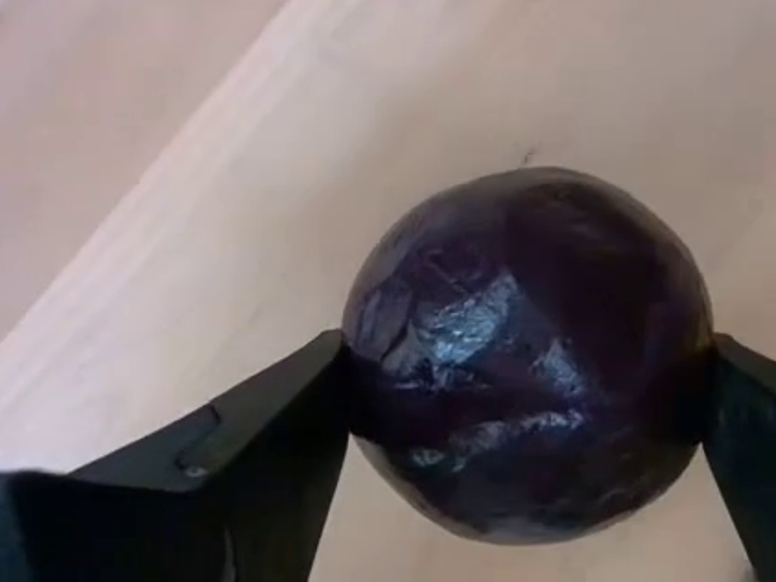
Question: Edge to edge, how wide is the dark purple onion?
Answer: 5.8 cm

